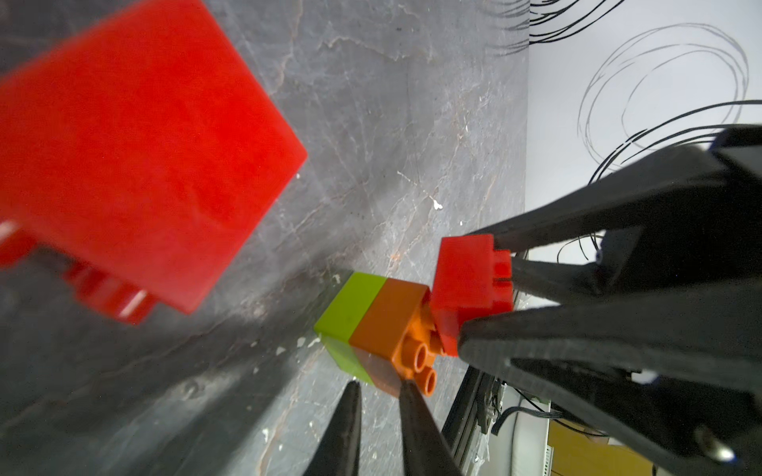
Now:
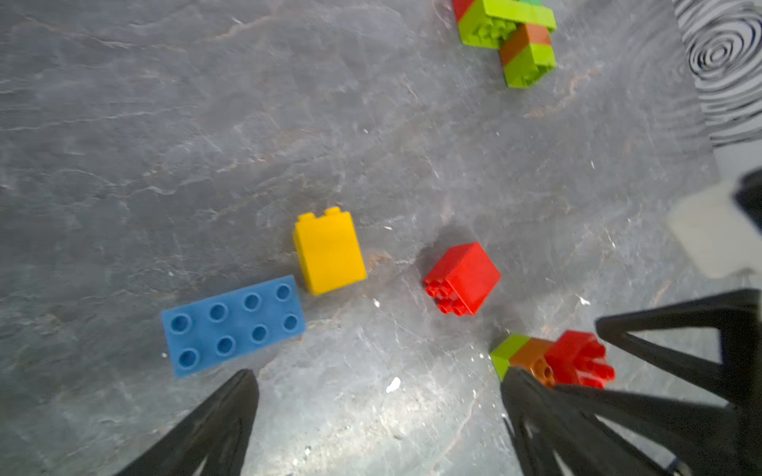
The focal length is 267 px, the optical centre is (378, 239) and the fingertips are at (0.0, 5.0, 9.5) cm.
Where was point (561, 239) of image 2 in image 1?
[419, 105]
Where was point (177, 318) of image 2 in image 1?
out of view
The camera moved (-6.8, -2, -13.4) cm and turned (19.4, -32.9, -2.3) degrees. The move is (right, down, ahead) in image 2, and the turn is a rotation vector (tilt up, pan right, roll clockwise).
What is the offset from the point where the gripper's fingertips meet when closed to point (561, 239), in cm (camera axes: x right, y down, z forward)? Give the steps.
In image 1: (419, 105)
Lens distortion: small, but non-square pixels can throw off triangulation
Depth ≈ 27.3 cm
Right of the camera = (x - centre x) × depth / focal length = (561 - 378) × 27.3 / 267 = 18.7 cm
Down from the camera = (y - centre y) × depth / focal length = (239 - 239) × 27.3 / 267 = 0.0 cm
Offset = (right, down, depth) - fingertips = (18.7, 0.0, 27.3) - (0.0, 5.0, 9.5) = (18.7, -5.0, 17.8) cm
Would the fingertips close on that exact spot? no
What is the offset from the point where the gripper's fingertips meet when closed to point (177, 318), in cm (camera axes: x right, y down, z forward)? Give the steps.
In image 1: out of view, so can't triangulate
Depth ≈ 13.0 cm
Right of the camera ≈ -9.8 cm
Down from the camera ≈ 3.6 cm
Offset = (right, down, depth) - fingertips = (-9.8, 3.6, 13.0) - (0.0, 5.0, 9.5) = (-9.8, -1.4, 3.5) cm
Would the fingertips close on that exact spot? no
